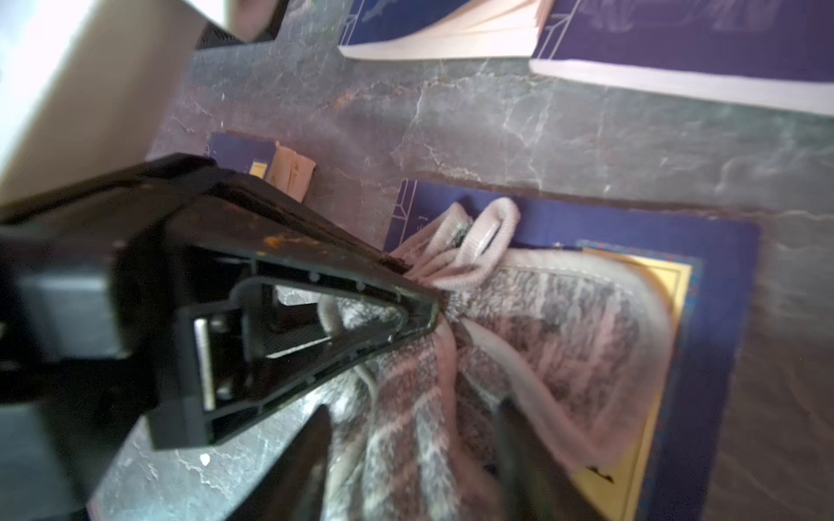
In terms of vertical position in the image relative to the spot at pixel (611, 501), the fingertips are further up.
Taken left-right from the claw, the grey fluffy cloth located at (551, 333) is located 5.3 centimeters to the right.
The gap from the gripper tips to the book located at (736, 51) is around 16.0 centimeters.
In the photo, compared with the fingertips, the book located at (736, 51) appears higher.
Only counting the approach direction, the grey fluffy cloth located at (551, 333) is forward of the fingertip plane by 2.5 centimeters.
